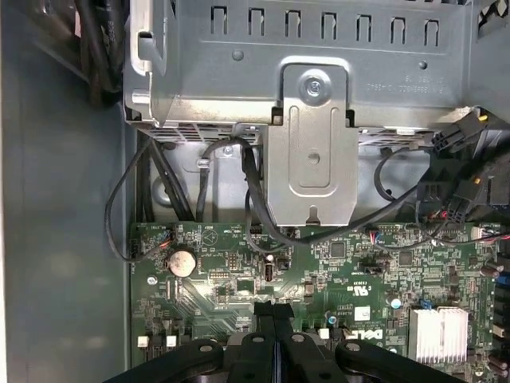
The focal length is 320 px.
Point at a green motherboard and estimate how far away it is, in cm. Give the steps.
Position in the image: (353, 289)
Opposite edges: (131, 292), (491, 310)
Apparent span = sqrt((491 - 131)^2 + (310 - 292)^2) = 360 px
Real span: about 30.4 cm
Distance from the camera = focal length * real span / apparent span = 320 * 30.4 / 360 = 27.0 cm
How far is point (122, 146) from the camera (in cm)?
23.0
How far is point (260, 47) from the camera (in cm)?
16.2
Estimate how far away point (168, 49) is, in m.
0.13
